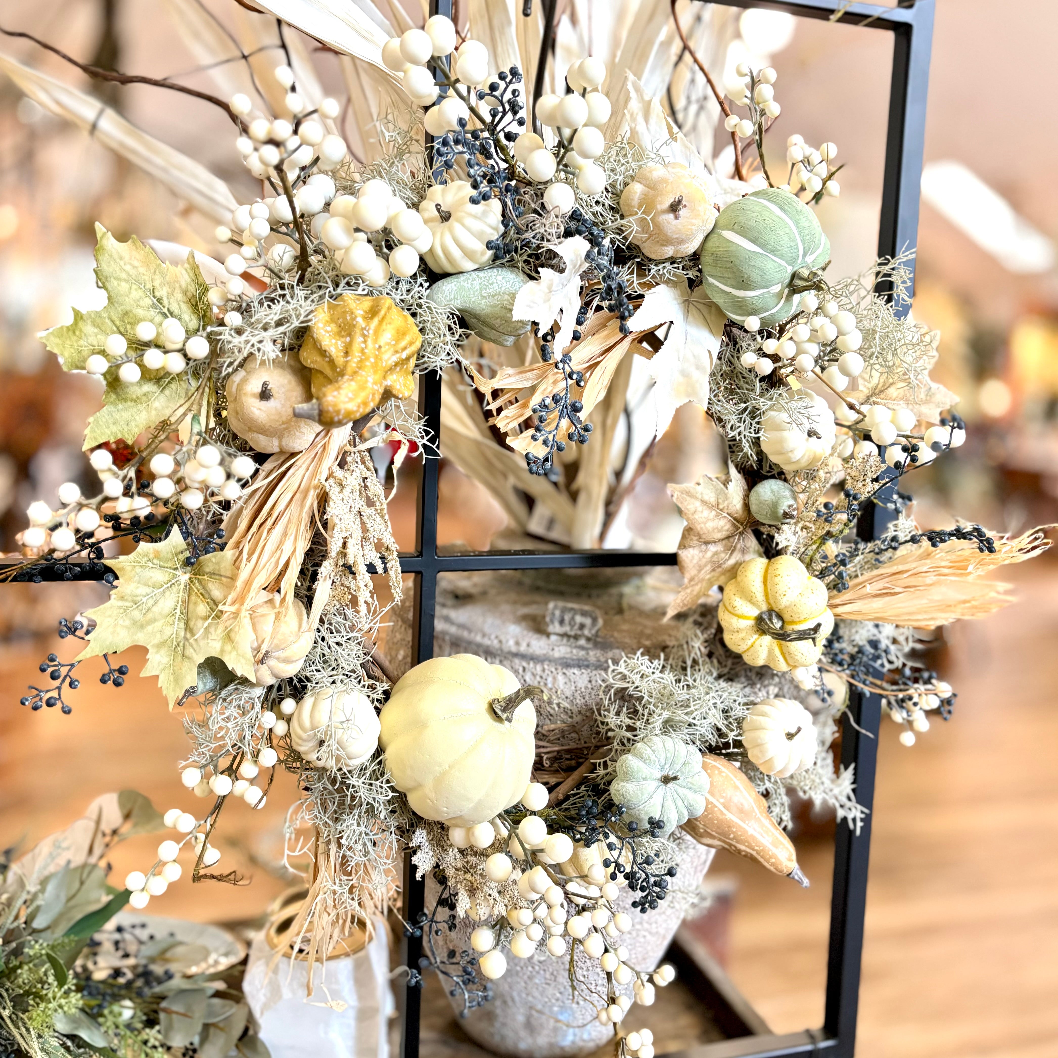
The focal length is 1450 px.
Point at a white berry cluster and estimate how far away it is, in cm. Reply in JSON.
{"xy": [552, 903], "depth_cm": 90.7}
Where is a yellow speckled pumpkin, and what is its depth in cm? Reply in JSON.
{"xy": [359, 355], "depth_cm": 82.2}
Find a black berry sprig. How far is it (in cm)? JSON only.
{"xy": [67, 673], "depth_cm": 81.6}
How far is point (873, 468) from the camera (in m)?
0.989
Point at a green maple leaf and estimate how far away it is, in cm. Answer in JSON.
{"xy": [121, 315], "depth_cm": 83.9}
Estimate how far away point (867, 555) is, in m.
1.067
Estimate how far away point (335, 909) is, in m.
0.939
